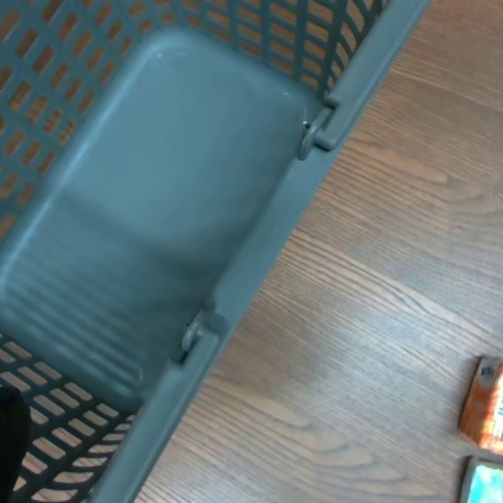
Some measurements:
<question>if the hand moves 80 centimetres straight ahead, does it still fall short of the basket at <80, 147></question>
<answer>no</answer>
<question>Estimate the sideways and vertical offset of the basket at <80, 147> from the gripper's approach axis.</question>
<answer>Go 19.5 centimetres left and 3.5 centimetres down.</answer>
